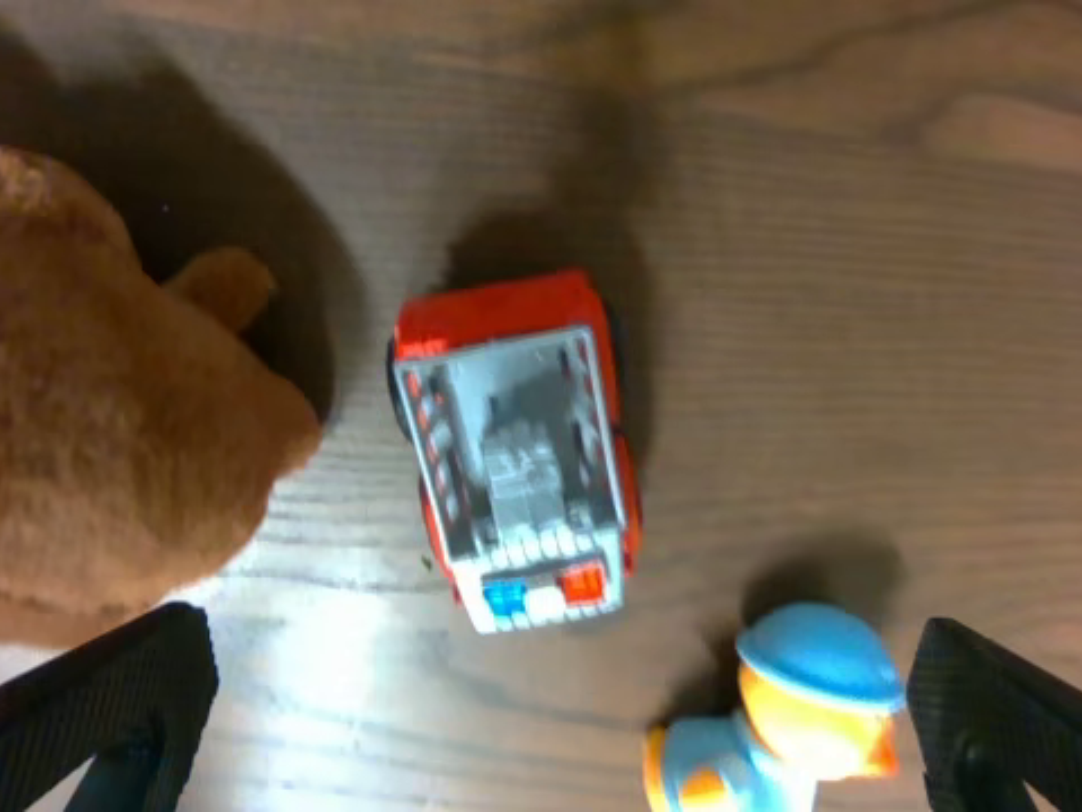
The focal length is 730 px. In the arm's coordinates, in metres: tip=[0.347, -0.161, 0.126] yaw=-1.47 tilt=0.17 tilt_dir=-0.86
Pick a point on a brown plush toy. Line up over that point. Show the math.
Brown plush toy: pixel (73, 436)
Going straight down, the gripper lands at: (506, 457)
Error right in the image ≈ -0.086 m
Error up in the image ≈ 0.010 m
Image right, in the arm's axes = (cos(yaw), sin(yaw)) = (cos(-1.47), sin(-1.47)) = (0.101, -0.995)
Image up, in the arm's axes = (-sin(yaw), cos(yaw)) = (0.995, 0.101)
Move = error right · image right + error up · image up = -0.086 · (0.101, -0.995) + 0.010 · (0.995, 0.101) = (0.001, 0.087) m
New position = tip + move = (0.347, -0.161) + (0.001, 0.087) = (0.348, -0.074) m
Length of the move = √(0.001² + 0.087²) = 0.087 m
Lined up before the move (within 0.02 m)? 0.087 ≥ 0.02, so no
